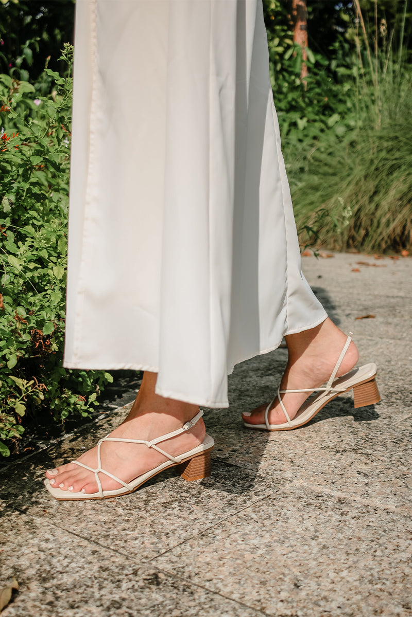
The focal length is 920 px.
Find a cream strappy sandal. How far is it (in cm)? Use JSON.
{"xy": [184, 463], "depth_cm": 127.6}
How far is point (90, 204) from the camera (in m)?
1.168
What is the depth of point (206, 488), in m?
1.258
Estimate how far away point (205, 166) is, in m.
1.117
